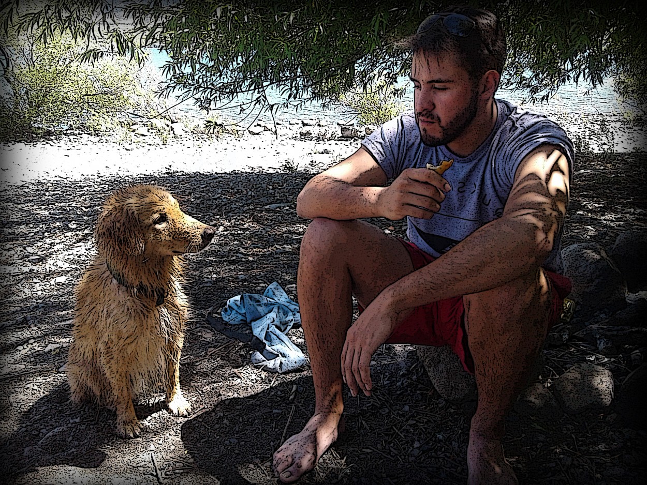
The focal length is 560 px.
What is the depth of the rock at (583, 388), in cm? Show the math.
Edges: (553, 388), (614, 388)
Real size: about 26.5 cm
Size in pixels = 614 - 553 = 61 px
Depth = focal length * real size / size in pixels = 560 * 26.5 / 61 = 243.3 cm
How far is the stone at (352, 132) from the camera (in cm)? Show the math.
Edges: (340, 132), (363, 133)
Real size: about 32.9 cm
Size in pixels = sqrt((363 - 340)^2 + (133 - 132)^2) = 23 px
Depth = focal length * real size / size in pixels = 560 * 32.9 / 23 = 801.0 cm
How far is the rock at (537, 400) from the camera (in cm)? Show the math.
Edges: (515, 408), (560, 408)
Real size: about 19.7 cm
Size in pixels = 560 - 515 = 45 px
Depth = focal length * real size / size in pixels = 560 * 19.7 / 45 = 245.2 cm
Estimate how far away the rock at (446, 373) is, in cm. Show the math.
Edges: (424, 346), (469, 400)
Real size: about 32.1 cm
Size in pixels = sqrt((469 - 424)^2 + (400 - 346)^2) = 70 px
Depth = focal length * real size / size in pixels = 560 * 32.1 / 70 = 256.8 cm
